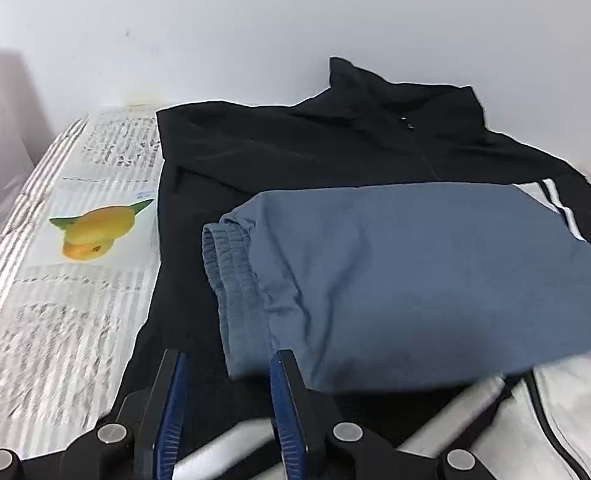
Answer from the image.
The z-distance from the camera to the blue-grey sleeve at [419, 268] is 263mm.
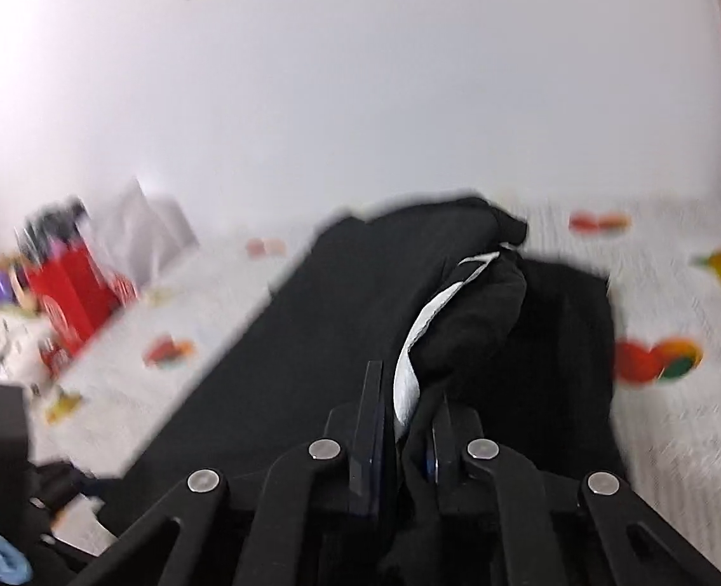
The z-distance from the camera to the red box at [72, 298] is 753mm.
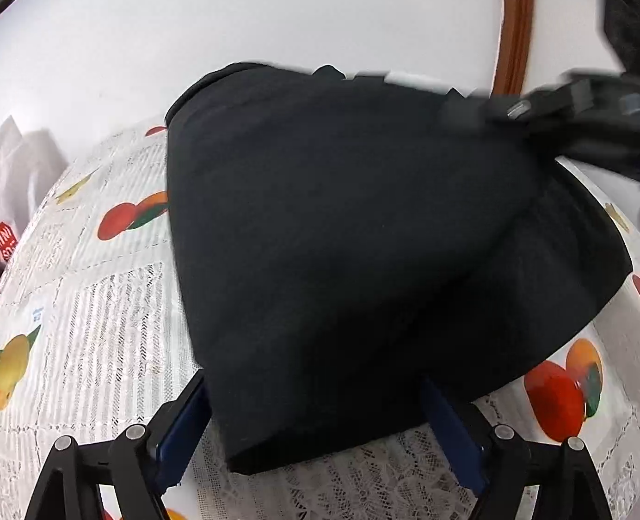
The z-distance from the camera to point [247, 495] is 79mm.
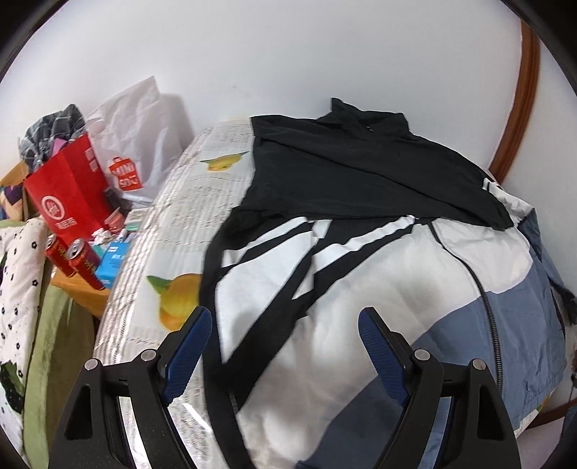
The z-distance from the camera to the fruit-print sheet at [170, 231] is 246mm.
